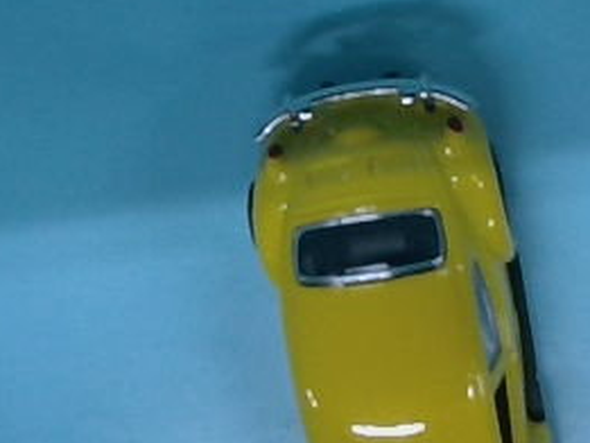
Is point [559, 66] farther from the camera than point [82, 290], or is it the other way around? point [82, 290]
Is the gap between the camera and point [272, 240] smaller than 400 millimetres? Yes or no? yes
Based on this photo, what's the distance between point [82, 290] and point [559, 66]? 109 millimetres
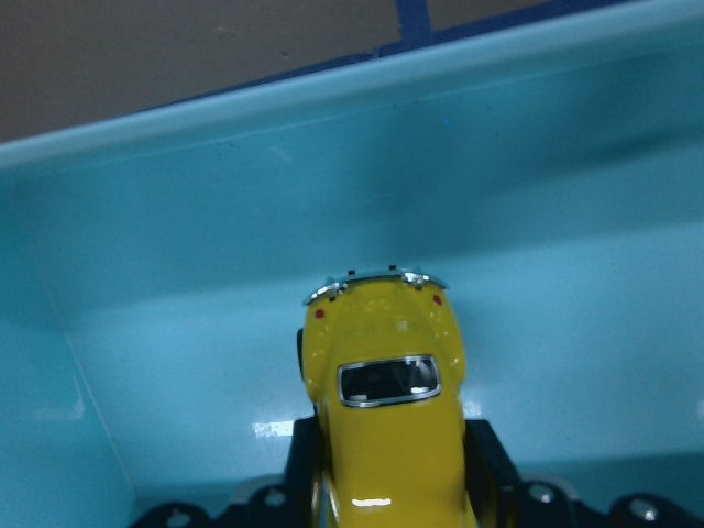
Is point [101, 231] farther from the camera than point [161, 442], or is it the other way around? point [161, 442]
Is the gap between the camera and point [257, 201] smaller than 340 millimetres? Yes or no? yes
Based on this photo, what's the distance between point [257, 201] and point [397, 205]? 52 millimetres
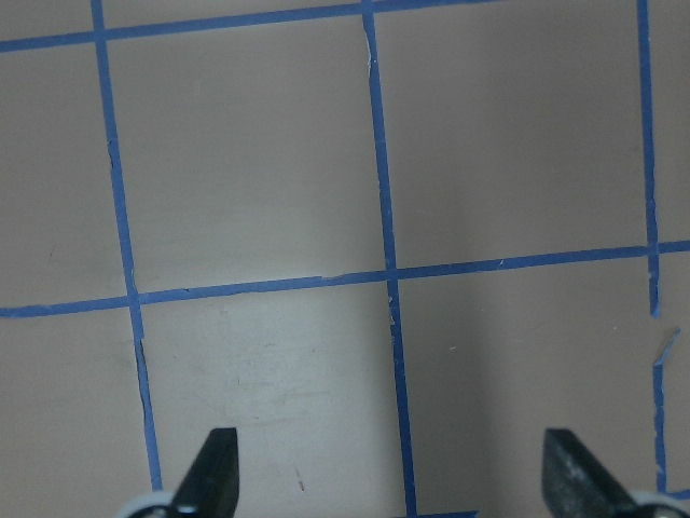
Is the gap between the camera and point [412, 335] smaller than 600 millimetres? Yes or no? yes
Based on this photo, what's the distance between point [359, 298] and point [223, 275]? 128 millimetres
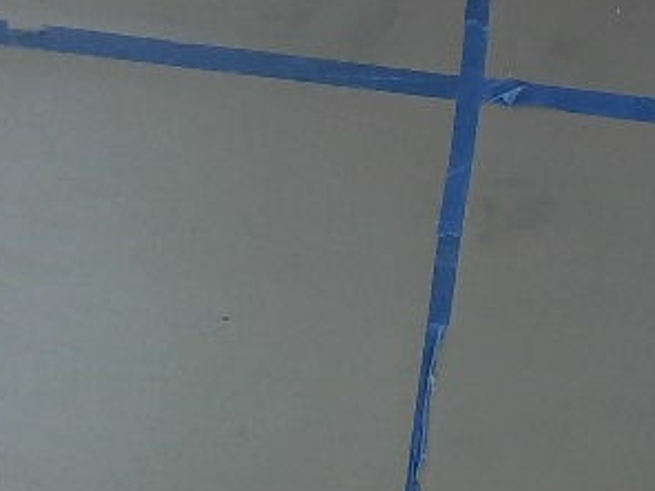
Is the gap between the camera and point [452, 374] smaller than 600 millimetres? Yes or no? yes
Based on this photo, what's the distance between point [452, 374] and point [614, 169]? 114 millimetres
